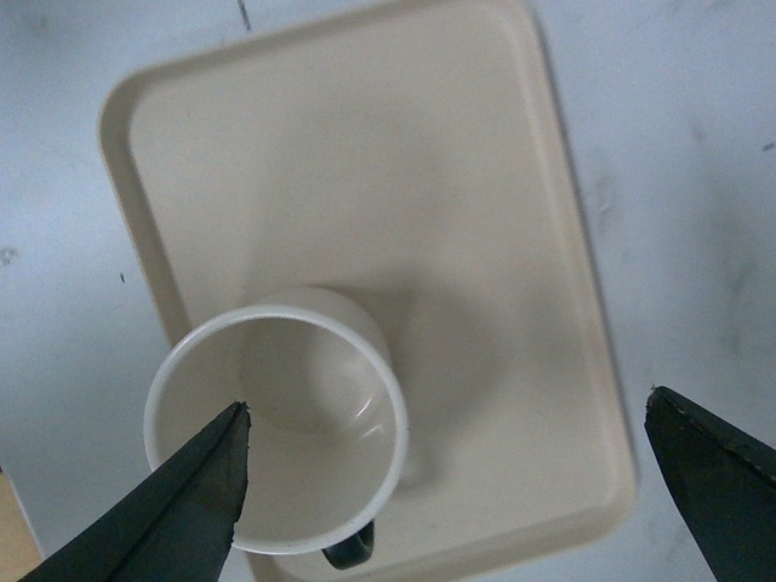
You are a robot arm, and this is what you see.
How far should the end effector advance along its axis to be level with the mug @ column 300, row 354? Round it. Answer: ~12 centimetres
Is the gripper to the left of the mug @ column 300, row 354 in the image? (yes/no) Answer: no
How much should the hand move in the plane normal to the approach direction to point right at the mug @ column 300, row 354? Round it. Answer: 5 centimetres to the left / 8 centimetres down
